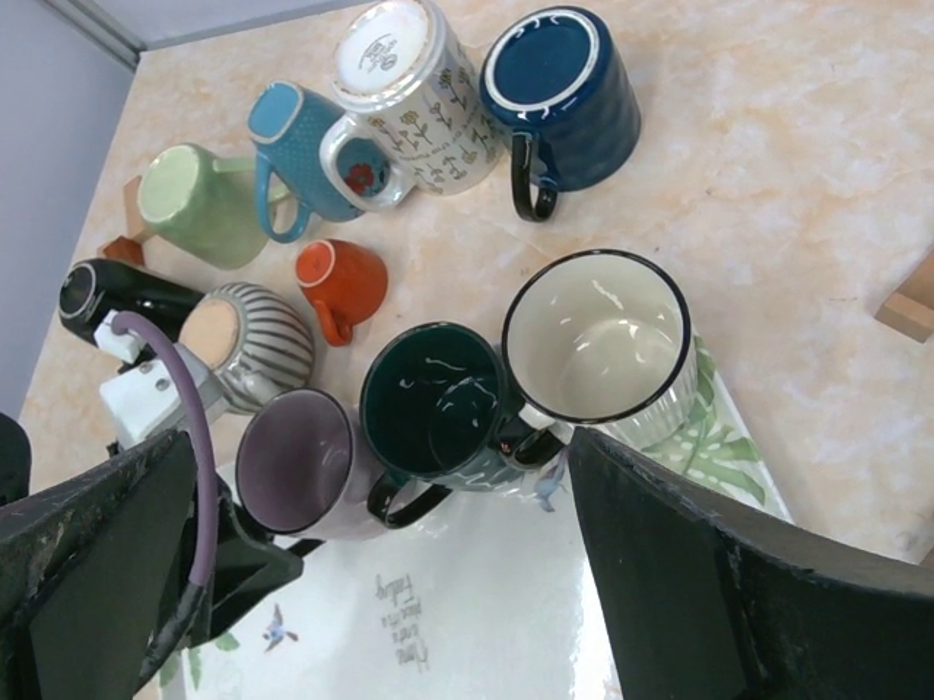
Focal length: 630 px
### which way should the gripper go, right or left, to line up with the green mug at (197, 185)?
left

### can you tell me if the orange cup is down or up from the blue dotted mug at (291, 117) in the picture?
down

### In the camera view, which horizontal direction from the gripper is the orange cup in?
left

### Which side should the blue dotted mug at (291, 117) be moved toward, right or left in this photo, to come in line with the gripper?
right

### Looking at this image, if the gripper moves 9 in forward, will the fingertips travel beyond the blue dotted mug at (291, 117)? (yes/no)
No.

